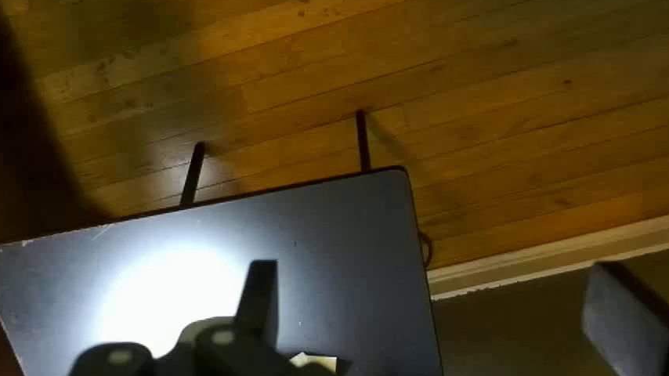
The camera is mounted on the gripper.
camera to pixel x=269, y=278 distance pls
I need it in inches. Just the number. 5.7
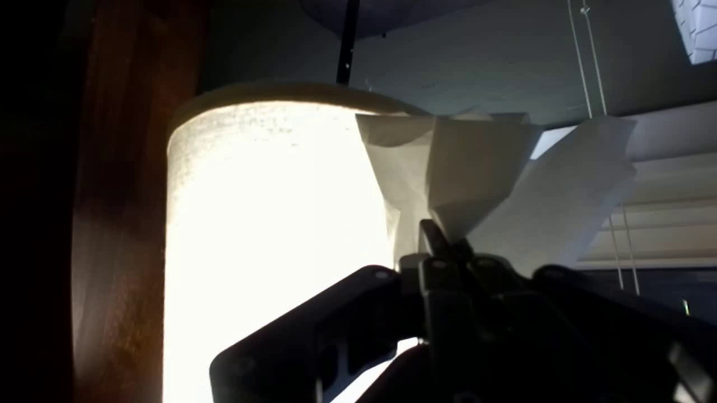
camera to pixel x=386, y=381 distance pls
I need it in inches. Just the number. 3.3
